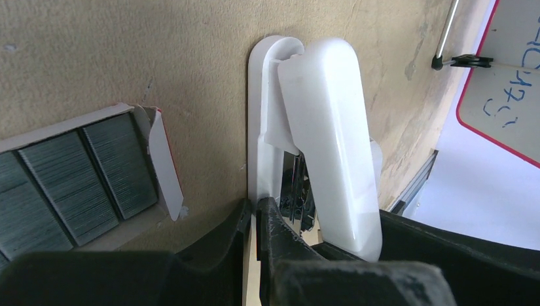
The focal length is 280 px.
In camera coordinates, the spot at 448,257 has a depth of 12.3 cm.
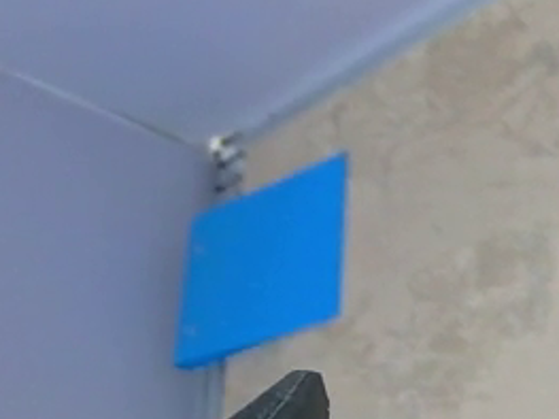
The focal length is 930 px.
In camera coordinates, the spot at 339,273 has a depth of 80.0 cm.
